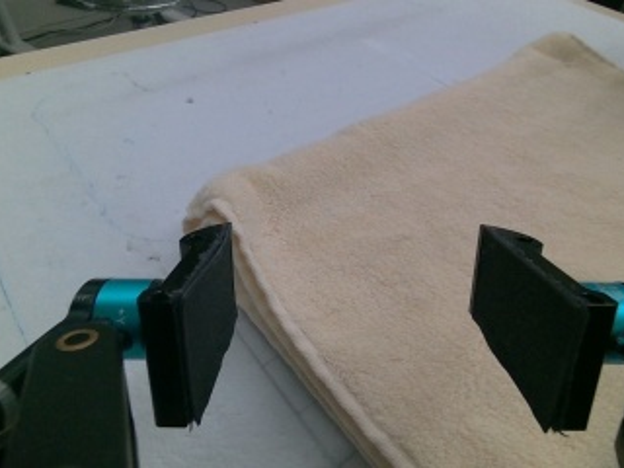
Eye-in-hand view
The distance from the towel at (506, 166) to the surface at (494, 390) is 0.13 meters.
Between the surface at (548, 297) and the surface at (589, 86), the one that comes first in depth is the surface at (548, 297).
The towel at (506, 166) sits 0.24 meters from the camera.
The z-distance from the camera to the surface at (14, 36) is 1.55 meters.
Relative to the camera, the surface at (578, 234) sits at a depth of 0.22 meters.
